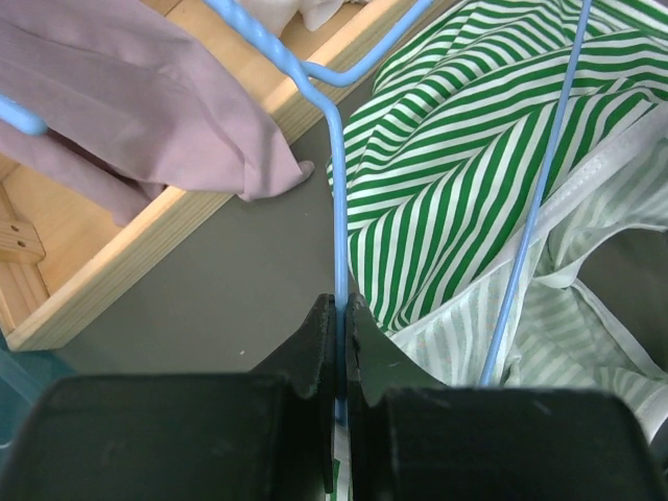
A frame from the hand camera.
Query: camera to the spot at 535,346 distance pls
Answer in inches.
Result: 10.6 inches
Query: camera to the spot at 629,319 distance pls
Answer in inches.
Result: 10.6 inches
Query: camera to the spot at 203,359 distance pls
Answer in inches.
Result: 14.3 inches
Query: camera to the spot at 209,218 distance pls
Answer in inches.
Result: 15.1 inches
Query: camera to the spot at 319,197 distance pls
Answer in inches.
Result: 13.8 inches
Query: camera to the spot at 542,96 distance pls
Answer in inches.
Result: 9.3 inches
